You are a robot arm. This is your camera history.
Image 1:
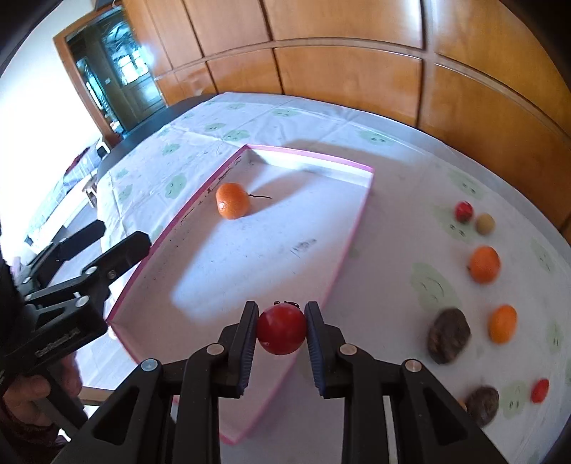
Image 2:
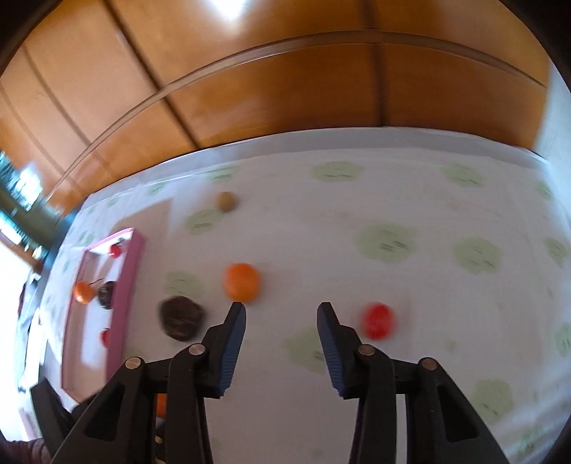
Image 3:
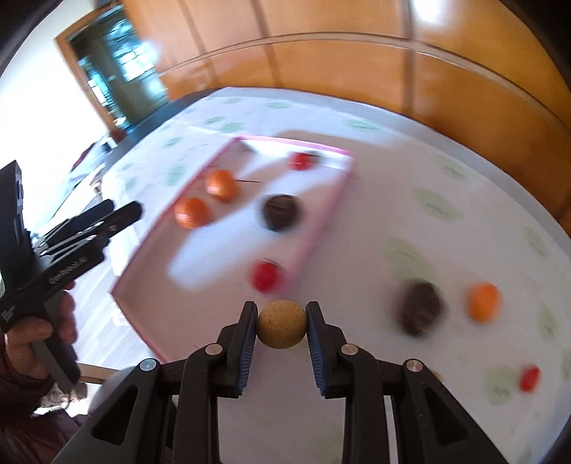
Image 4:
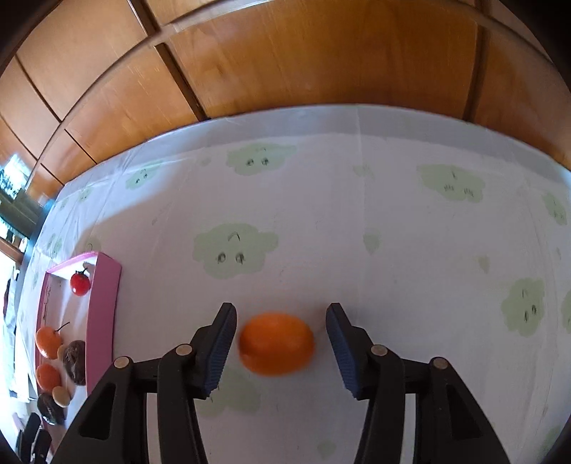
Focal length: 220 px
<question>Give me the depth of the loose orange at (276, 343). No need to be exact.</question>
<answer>10 cm</answer>
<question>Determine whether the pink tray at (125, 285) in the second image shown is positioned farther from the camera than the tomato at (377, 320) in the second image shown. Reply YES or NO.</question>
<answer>YES</answer>
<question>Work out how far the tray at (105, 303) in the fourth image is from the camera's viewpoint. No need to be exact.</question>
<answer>14 cm</answer>
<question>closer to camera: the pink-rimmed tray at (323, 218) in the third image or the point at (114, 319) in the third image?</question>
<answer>the pink-rimmed tray at (323, 218) in the third image</answer>
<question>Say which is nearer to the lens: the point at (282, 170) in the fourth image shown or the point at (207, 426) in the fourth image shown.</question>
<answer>the point at (207, 426) in the fourth image shown</answer>
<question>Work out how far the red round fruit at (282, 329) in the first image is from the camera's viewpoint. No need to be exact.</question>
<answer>10 cm</answer>
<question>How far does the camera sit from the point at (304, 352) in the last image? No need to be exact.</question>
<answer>10 cm</answer>
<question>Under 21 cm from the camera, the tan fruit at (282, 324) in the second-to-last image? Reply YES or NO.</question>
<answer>YES</answer>
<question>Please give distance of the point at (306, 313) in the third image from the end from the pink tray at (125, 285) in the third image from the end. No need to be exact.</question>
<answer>26 cm</answer>
